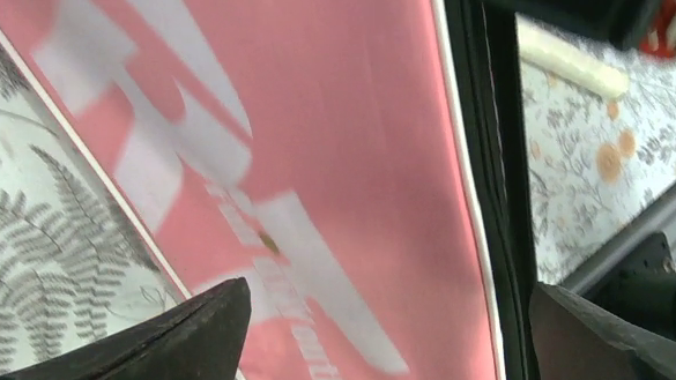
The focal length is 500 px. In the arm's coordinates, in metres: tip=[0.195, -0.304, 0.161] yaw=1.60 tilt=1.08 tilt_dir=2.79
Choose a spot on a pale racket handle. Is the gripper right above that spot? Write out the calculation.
Pale racket handle: pixel (548, 52)
Spot straight below the gripper: (306, 291)
Gap right in the image ≈ 0.263 m
Gap up in the image ≈ 0.202 m
Image right, in the arm's axes = (cos(yaw), sin(yaw)) = (cos(1.60), sin(1.60)) = (-0.029, 1.000)
Image up, in the arm's axes = (-sin(yaw), cos(yaw)) = (-1.000, -0.029)
Move = gap right · image right + gap up · image up = 0.263 · (-0.029, 1.000) + 0.202 · (-1.000, -0.029) = (-0.210, 0.257) m
Goal = tip + move = (0.195, -0.304) + (-0.210, 0.257) = (-0.015, -0.047) m
Distance to move = √((-0.210)² + 0.257²) = 0.332 m
Lined up (within 0.02 m)? 0.332 ≥ 0.02, so no
